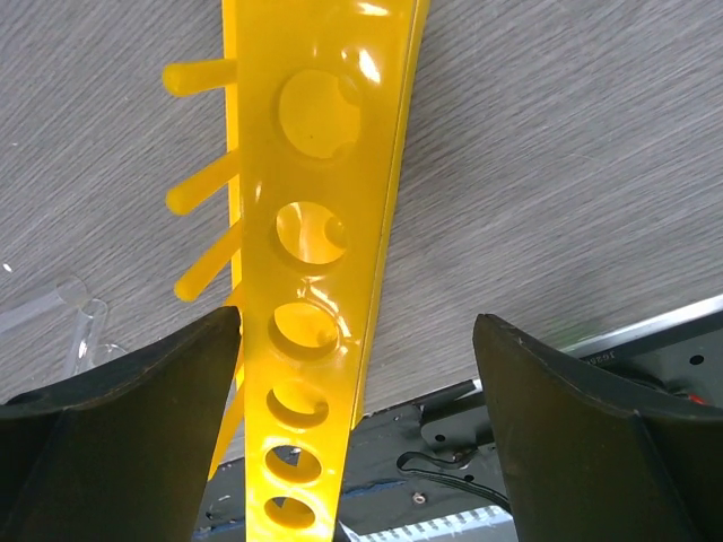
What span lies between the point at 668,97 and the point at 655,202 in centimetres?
4.4

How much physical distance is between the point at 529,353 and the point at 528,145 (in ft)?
0.377

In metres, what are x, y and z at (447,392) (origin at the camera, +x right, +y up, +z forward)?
(0.050, -0.071, 0.259)

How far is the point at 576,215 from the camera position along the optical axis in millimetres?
199

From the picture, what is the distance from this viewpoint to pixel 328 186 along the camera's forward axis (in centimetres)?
11.7

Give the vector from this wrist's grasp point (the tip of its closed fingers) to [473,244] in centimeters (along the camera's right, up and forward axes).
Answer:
(5.6, 3.1, 6.3)

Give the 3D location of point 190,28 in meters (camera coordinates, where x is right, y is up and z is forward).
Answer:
(-0.072, 0.101, 0.183)

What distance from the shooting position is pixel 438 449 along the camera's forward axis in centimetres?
27.7

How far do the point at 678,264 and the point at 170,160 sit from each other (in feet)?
0.804

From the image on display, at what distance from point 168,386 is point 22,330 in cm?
25.9

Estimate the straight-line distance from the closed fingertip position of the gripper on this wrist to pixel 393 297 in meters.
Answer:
0.086

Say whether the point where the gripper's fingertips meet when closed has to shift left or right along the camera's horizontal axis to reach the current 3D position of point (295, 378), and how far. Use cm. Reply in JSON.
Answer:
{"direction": "left", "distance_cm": 2.0}

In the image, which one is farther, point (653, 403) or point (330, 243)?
point (330, 243)

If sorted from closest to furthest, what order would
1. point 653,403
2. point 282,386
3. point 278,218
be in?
1. point 653,403
2. point 278,218
3. point 282,386

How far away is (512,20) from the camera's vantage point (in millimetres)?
166

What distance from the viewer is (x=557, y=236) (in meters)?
0.204

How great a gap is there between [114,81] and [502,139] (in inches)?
6.86

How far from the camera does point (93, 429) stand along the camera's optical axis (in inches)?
2.76

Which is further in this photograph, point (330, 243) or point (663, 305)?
point (663, 305)

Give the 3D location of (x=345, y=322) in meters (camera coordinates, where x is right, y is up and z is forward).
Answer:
(-0.006, -0.016, 0.135)

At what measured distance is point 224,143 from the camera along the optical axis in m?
0.205

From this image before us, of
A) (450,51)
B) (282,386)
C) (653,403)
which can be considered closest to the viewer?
(653,403)

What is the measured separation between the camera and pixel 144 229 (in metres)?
0.234

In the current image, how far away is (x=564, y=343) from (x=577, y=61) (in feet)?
0.449

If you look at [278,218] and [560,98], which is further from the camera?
[560,98]

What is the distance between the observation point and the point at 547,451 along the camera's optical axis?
0.091 meters

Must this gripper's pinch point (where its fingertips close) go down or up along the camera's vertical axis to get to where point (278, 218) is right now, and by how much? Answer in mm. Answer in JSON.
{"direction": "up", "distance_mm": 33}
